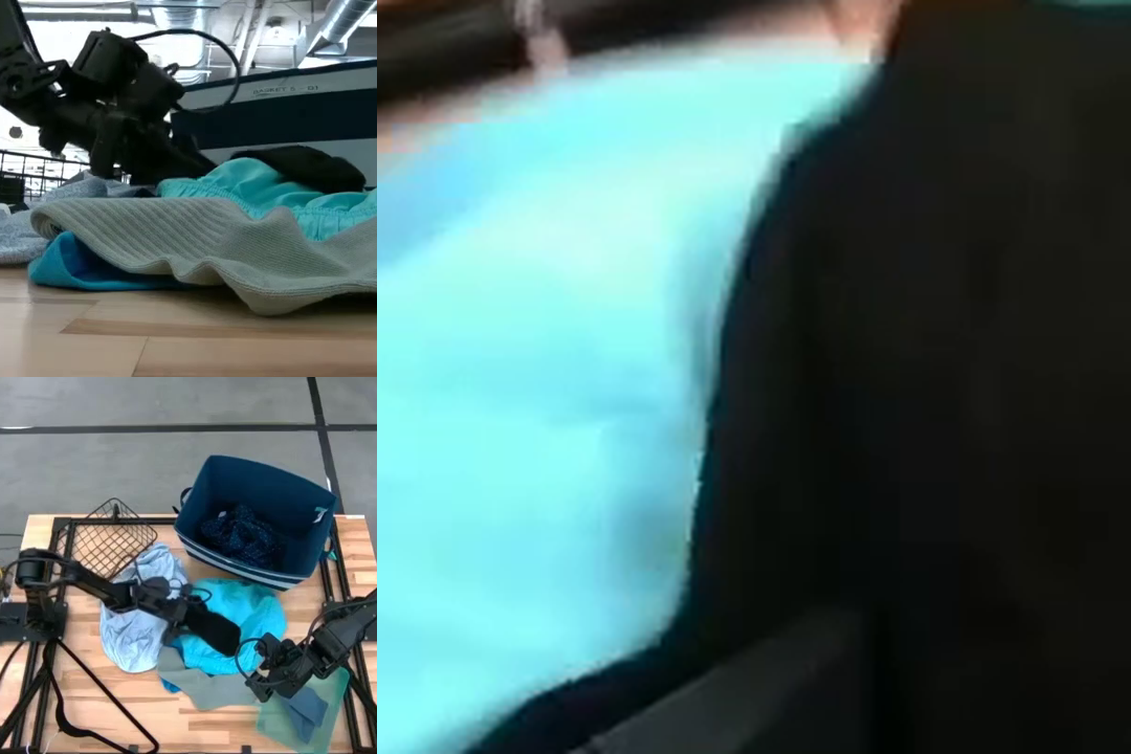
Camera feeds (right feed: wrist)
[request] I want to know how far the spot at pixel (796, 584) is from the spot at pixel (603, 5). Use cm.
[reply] approx. 37.4 cm
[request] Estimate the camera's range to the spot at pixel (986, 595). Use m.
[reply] approx. 0.106 m
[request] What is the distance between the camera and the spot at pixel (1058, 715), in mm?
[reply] approx. 102 mm
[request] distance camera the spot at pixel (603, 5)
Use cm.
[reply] approx. 45.3 cm
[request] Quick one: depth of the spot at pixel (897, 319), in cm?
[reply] approx. 11.7 cm
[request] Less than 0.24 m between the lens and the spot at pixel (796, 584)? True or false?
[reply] true
